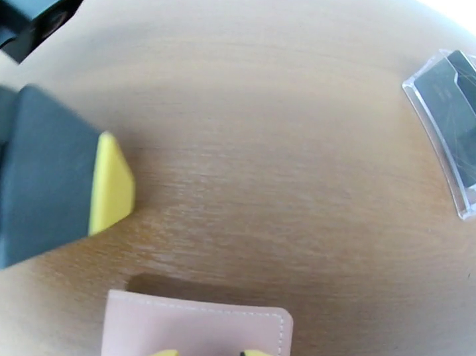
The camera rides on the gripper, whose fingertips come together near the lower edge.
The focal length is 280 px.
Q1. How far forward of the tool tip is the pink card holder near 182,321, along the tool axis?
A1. Approx. 0.7 in.

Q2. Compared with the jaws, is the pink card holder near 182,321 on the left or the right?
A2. Left.

